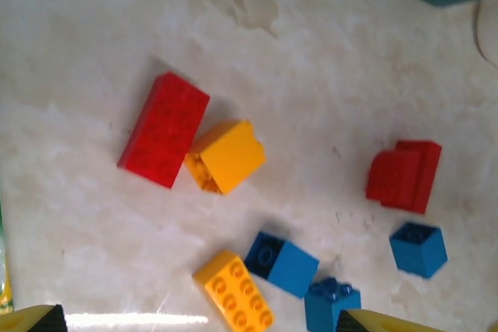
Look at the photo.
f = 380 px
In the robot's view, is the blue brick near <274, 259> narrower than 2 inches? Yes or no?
yes
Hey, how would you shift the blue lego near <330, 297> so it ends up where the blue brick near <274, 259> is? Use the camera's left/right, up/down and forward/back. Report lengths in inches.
2 left, then 1 up, then 1 back
